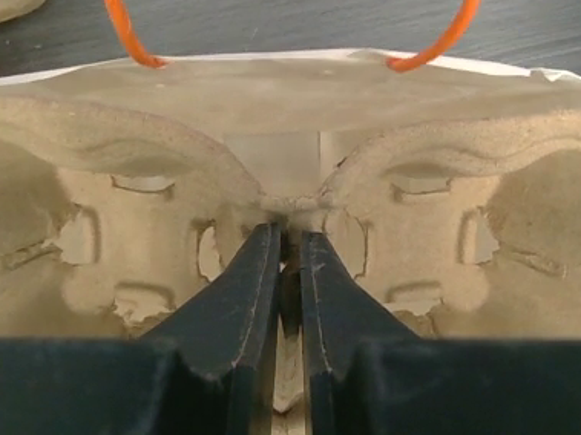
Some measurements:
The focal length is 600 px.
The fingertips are 297 millimeters off the tabletop.
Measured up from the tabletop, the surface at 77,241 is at 256 millimeters.
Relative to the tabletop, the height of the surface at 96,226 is 257 millimeters.
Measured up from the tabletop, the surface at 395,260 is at 274 millimeters.
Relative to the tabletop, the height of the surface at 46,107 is 299 millimeters.
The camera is 446 millimeters above the tabletop.
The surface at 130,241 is 257 millimeters above the tabletop.
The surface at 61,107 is 300 millimeters above the tabletop.
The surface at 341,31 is 0 millimeters above the tabletop.
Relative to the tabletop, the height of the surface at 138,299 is 253 millimeters.
